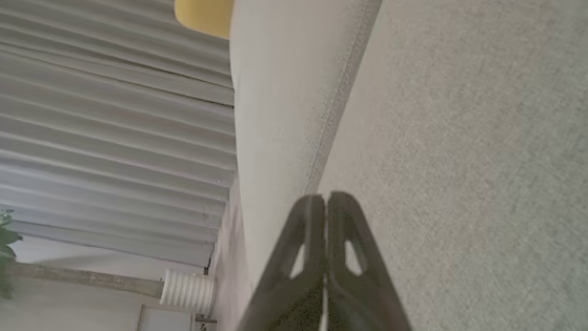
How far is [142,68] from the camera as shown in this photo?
3755 millimetres

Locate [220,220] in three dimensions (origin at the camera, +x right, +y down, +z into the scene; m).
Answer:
(-0.597, 0.448, 4.268)

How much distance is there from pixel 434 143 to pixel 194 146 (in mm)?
3870

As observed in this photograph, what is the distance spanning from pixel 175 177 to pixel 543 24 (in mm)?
4033

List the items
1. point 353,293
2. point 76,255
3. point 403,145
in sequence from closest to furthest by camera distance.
point 353,293 → point 403,145 → point 76,255

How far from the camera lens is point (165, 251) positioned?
431.6 cm

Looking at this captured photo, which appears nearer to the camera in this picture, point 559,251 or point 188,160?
point 559,251

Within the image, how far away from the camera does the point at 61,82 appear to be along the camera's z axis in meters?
3.716

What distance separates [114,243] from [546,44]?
172.82 inches

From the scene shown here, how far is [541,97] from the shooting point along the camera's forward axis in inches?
6.98

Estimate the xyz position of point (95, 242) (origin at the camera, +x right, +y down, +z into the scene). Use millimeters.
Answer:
(-1583, 615, 4215)

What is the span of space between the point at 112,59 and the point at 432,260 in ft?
12.501

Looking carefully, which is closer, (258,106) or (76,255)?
(258,106)

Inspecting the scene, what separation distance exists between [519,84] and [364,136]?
6.04 inches

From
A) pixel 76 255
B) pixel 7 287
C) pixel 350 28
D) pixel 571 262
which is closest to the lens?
pixel 571 262

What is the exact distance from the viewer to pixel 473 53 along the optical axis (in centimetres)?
22.3

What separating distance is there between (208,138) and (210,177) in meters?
0.323

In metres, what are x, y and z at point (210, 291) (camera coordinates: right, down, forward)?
(-0.588, 0.900, 3.716)

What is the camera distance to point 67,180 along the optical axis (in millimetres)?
3967

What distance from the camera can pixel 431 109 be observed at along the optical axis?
249 millimetres

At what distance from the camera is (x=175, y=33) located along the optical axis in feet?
12.139

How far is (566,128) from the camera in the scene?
0.535ft

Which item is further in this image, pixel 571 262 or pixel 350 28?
pixel 350 28
